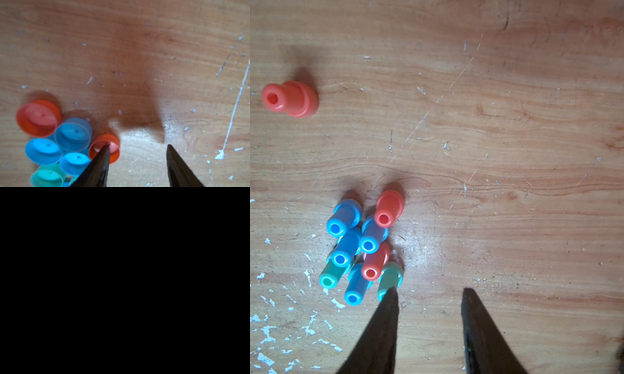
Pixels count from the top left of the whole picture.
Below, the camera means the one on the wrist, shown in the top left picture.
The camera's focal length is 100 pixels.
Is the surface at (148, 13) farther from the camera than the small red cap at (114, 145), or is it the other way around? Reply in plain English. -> The small red cap at (114, 145), it's more distant.
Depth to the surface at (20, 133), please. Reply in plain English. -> Looks like 0.096 meters.
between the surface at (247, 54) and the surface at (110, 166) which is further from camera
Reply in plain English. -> The surface at (110, 166) sits farther back.
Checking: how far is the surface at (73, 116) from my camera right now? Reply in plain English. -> Its depth is about 0.090 meters.
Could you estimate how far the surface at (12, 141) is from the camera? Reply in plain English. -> About 0.099 meters.
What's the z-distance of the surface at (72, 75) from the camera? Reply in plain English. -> Roughly 0.079 meters from the viewpoint.
